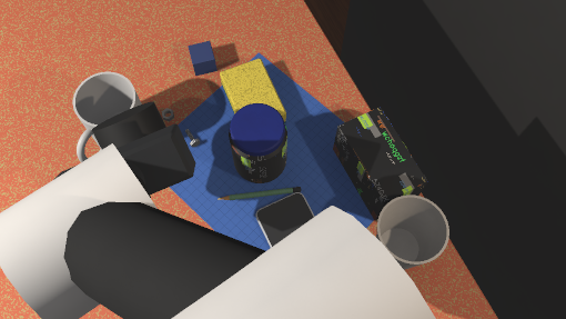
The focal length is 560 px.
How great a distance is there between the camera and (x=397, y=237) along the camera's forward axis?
756 mm

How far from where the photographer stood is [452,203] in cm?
150.2

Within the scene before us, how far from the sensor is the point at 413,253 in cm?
74.7

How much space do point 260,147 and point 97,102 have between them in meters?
0.253

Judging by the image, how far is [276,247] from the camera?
0.921ft

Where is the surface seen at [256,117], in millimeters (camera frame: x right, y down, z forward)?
(-33, -53, 709)

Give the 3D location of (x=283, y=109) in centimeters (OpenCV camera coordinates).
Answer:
(0.1, -7.0, 79.8)

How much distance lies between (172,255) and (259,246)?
0.446 meters

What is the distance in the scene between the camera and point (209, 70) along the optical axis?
85.3 cm

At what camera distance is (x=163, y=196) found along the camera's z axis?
2.565 ft

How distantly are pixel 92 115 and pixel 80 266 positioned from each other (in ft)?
1.520

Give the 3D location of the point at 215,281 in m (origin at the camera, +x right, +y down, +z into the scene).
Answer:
(-0.034, 0.062, 0.287)

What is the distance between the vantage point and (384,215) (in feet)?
2.273

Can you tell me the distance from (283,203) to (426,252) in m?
0.198

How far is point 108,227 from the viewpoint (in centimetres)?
35.6

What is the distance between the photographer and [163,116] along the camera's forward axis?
821 mm
